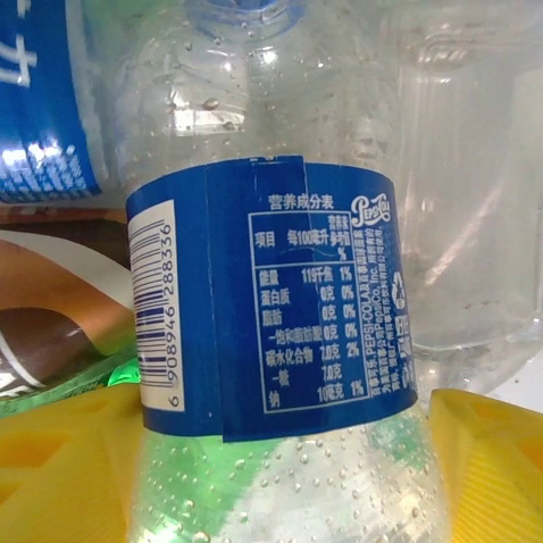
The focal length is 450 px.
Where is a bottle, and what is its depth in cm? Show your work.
Location: (255, 108)
Endpoints: (134, 280), (400, 268)
Size in the image = √((400 - 134)² + (280 - 268)²) = 266 px
Actual size ≈ 5.0 cm
Depth = focal length · actual size / size in the image = 450 · 5.0 / 266 = 8.5 cm
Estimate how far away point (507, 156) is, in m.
0.171
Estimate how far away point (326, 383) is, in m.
0.071
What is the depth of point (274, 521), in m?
0.068
